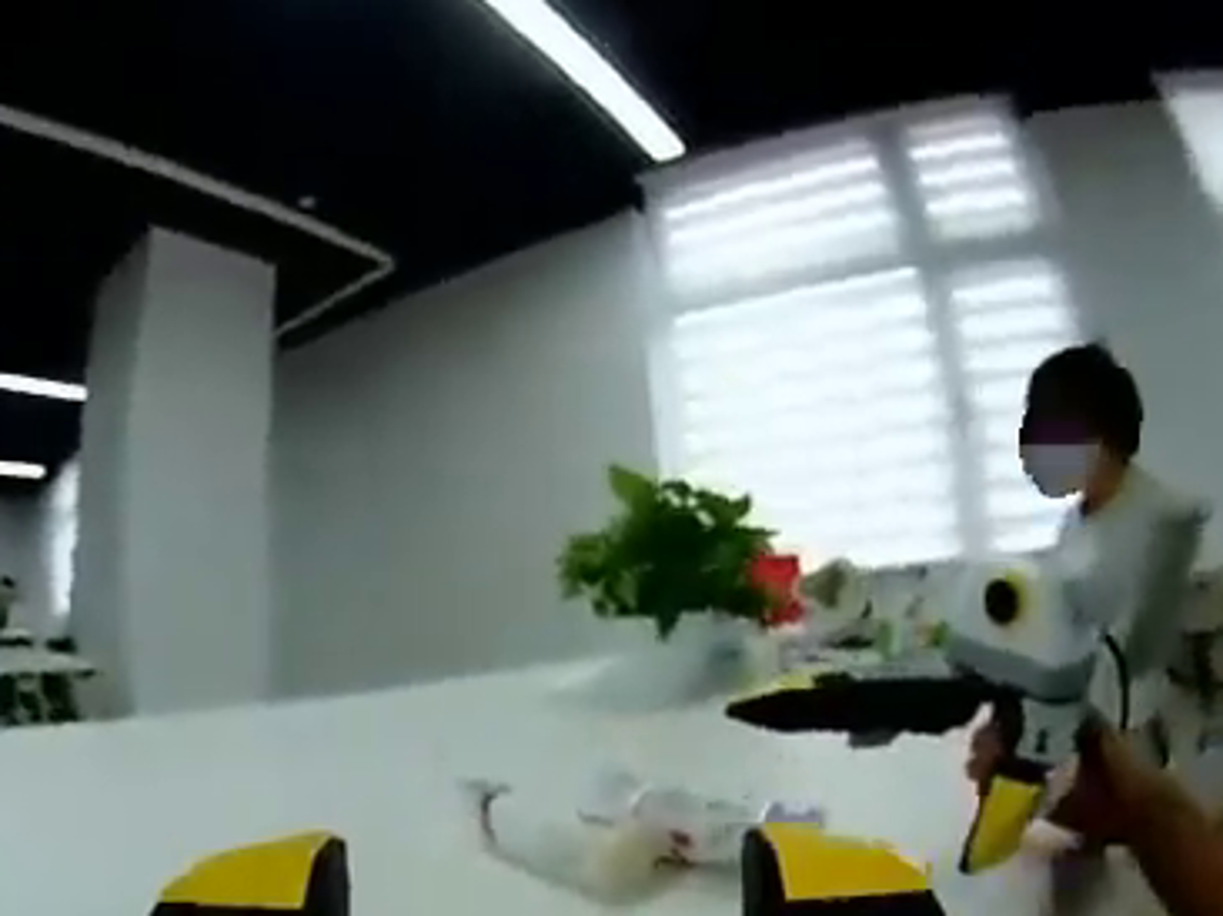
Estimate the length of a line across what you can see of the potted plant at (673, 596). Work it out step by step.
Physical span ≈ 36.6 cm
Opposite edges: (560, 569), (765, 618)
Apparent span = √((765 − 560)² + (618 − 569)²) = 211 px
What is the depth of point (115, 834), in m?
0.43
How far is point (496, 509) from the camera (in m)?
3.13
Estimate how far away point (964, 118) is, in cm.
211.6
